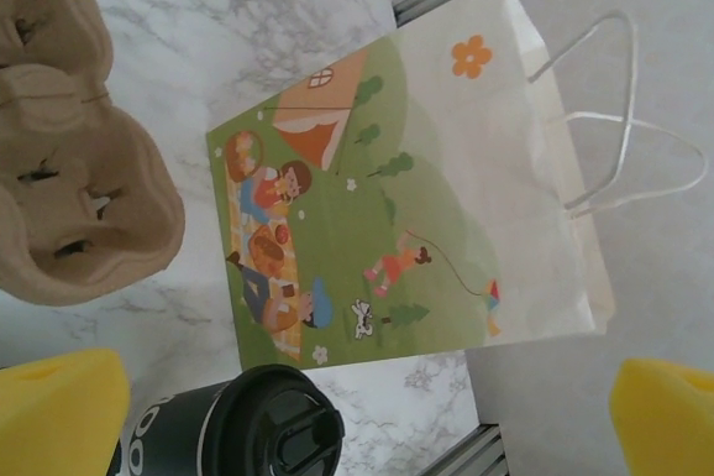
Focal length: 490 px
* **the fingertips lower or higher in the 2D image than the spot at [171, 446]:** higher
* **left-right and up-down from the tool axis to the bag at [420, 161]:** 0.030 m right, 0.042 m down
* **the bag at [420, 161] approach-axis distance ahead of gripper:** 0.219 m
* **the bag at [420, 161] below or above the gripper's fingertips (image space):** above
